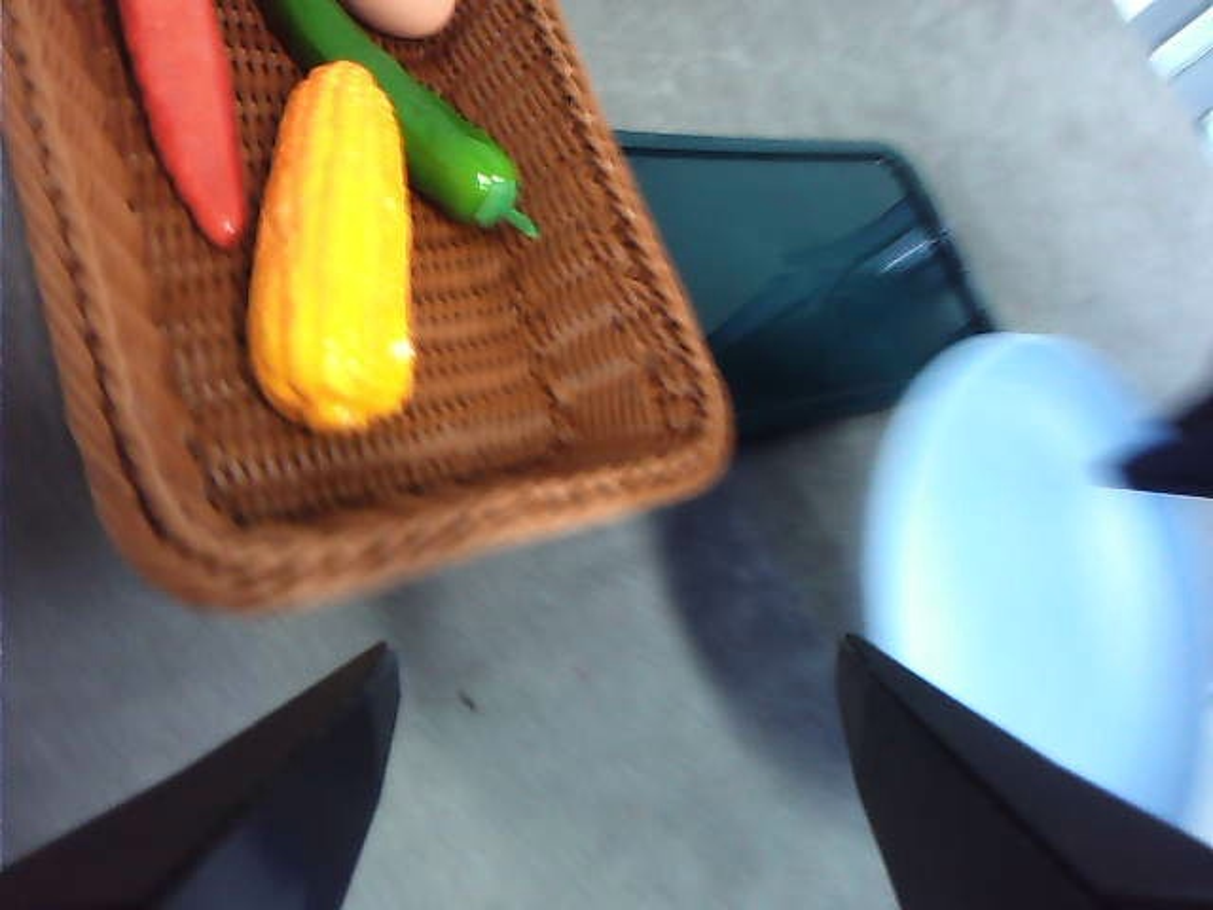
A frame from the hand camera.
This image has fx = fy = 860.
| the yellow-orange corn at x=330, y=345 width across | 47 mm |
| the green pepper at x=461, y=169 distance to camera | 324 mm |
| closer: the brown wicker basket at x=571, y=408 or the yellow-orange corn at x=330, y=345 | the yellow-orange corn |
